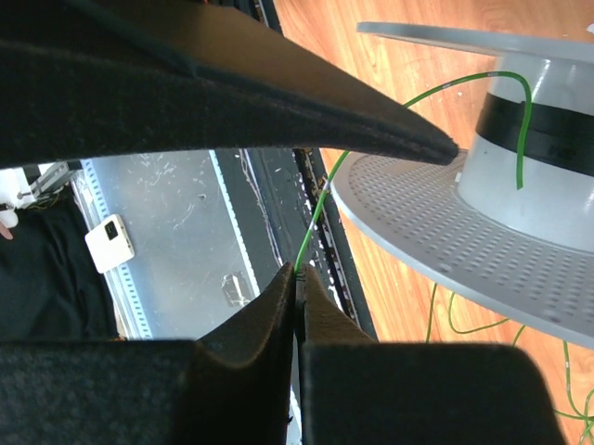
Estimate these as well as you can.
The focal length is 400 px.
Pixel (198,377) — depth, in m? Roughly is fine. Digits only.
0.04
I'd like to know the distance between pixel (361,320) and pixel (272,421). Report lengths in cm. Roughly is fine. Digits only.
36
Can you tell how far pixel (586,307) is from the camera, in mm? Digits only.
104
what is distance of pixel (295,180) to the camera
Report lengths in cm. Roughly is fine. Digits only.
41
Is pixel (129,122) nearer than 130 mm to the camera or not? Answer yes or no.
yes
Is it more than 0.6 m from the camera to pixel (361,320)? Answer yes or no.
no
